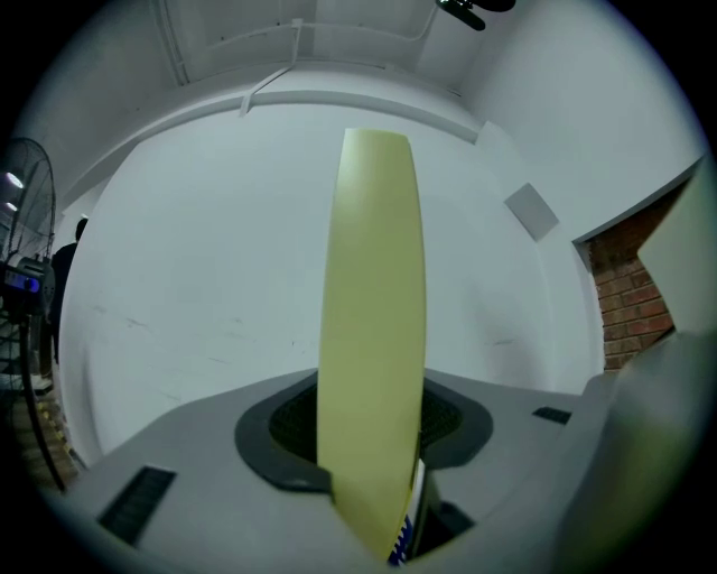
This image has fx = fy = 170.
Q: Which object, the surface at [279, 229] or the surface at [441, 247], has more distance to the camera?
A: The surface at [441, 247].
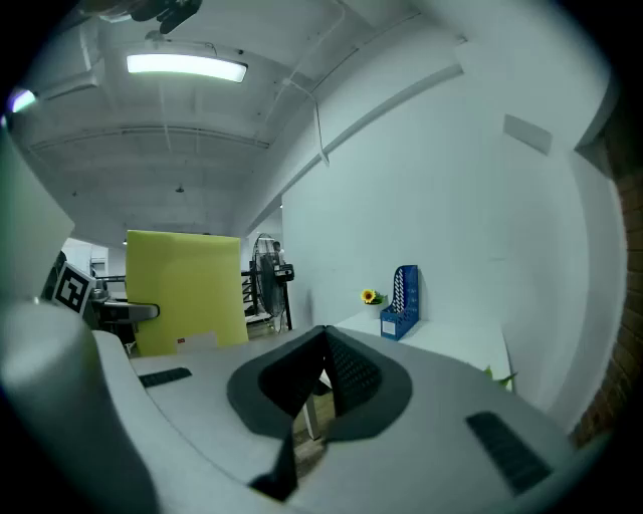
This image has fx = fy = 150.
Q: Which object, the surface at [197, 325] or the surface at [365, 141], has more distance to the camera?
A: The surface at [365, 141].
